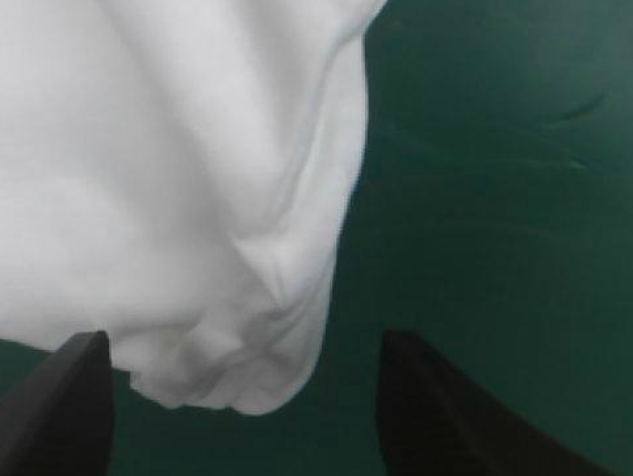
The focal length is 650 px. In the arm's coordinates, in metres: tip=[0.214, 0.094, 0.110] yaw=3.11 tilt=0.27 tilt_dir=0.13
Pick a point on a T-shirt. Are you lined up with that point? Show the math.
T-shirt: pixel (86, 125)
Spot straight below the gripper: (242, 371)
Error right in the picture ~ -0.045 m
Error up in the picture ~ 0.037 m
Picture right, in the arm's axes = (cos(yaw), sin(yaw)) = (cos(3.11), sin(3.11)) = (-1.000, 0.032)
Picture up, in the arm's axes = (-sin(yaw), cos(yaw)) = (-0.032, -1.000)
Move = error right * picture right + error up * picture up = -0.045 * (-1.000, 0.032) + 0.037 * (-0.032, -1.000) = (0.044, -0.038) m
New position = tip + move = (0.214, 0.094) + (0.044, -0.038) = (0.258, 0.056) m
Length of the move = sqrt(0.044**2 + (-0.038)**2) = 0.058 m
Lined up (within 0.02 m)? 0.058 >= 0.02, so no
